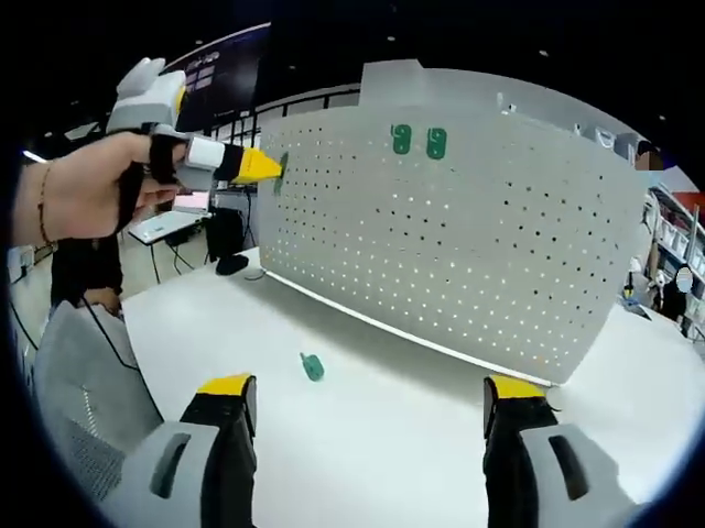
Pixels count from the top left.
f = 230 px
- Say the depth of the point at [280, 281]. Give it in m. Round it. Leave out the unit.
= 0.53
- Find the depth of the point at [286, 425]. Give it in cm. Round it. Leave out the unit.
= 22
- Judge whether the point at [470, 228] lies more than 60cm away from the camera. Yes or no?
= No.
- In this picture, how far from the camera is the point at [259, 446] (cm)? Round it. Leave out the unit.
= 18
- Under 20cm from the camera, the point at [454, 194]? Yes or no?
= No.
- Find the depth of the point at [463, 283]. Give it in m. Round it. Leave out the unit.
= 0.31
